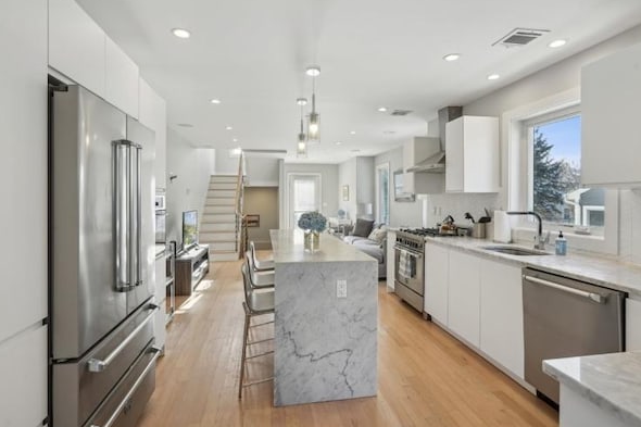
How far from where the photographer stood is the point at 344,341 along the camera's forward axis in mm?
2441

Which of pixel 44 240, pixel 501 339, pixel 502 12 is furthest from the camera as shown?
pixel 501 339

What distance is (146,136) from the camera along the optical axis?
222 cm

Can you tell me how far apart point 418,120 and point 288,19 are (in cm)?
341

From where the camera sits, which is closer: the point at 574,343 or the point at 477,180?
the point at 574,343

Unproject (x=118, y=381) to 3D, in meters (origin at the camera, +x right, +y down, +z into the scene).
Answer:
(-1.07, 0.90, 1.85)

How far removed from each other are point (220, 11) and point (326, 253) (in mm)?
1836

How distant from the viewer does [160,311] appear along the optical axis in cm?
296

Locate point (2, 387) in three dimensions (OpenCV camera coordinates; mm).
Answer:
(-1087, 595, 1188)

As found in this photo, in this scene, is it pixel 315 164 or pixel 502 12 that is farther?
pixel 315 164

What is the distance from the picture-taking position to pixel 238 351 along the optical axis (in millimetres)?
3224

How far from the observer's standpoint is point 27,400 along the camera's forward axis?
1316mm

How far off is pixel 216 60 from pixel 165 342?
2701 millimetres

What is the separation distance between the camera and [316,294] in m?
2.40

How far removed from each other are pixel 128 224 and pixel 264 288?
1317 millimetres

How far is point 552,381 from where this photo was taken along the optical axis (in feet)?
7.24

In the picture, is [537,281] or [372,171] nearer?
[537,281]

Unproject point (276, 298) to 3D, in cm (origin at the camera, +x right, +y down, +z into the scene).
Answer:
(-30, 57, 235)

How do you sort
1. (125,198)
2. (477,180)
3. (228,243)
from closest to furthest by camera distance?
(125,198), (477,180), (228,243)

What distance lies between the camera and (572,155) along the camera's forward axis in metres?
3.09

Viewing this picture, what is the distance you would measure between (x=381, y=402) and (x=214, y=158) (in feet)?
30.6

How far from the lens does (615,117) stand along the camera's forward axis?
210 centimetres

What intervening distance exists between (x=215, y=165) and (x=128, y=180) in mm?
9084
